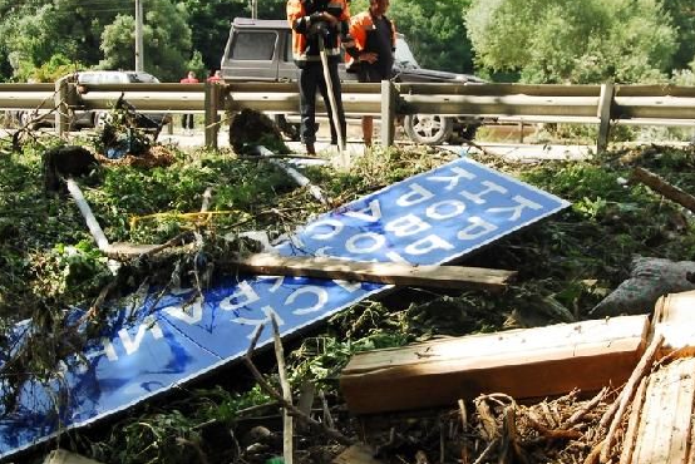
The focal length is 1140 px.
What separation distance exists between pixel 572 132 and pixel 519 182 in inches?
265

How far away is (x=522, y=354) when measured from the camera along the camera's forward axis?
4.26 metres

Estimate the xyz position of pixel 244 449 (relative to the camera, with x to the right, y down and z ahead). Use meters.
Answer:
(-0.47, 1.00, 5.22)

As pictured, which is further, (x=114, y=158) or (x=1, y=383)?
(x=114, y=158)

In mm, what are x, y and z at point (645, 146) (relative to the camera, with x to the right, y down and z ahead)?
(2889, -834, 10899)

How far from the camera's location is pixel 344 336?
21.0ft

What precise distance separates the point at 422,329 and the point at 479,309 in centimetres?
36

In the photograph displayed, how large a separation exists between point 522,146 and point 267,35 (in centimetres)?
1216

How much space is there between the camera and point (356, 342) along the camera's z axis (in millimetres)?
6203

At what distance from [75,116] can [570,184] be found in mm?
8438

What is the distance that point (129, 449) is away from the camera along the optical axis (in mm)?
5402

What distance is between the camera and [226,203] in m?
8.85

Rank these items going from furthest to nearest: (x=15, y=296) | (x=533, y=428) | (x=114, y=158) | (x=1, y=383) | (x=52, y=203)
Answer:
(x=114, y=158) > (x=52, y=203) > (x=15, y=296) > (x=1, y=383) > (x=533, y=428)

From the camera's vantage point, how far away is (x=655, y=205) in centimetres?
839

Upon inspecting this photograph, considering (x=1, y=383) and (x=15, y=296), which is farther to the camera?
(x=15, y=296)

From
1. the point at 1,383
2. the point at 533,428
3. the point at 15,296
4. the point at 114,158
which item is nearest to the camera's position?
the point at 533,428

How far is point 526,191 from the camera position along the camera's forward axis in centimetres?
798

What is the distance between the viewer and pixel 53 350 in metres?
6.05

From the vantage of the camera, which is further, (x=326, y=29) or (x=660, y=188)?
(x=326, y=29)

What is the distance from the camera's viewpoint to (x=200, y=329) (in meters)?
6.42

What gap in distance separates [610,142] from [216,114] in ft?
15.4

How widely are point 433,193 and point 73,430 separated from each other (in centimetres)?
347

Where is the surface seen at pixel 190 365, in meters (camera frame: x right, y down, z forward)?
(-0.83, 0.70, 6.03)
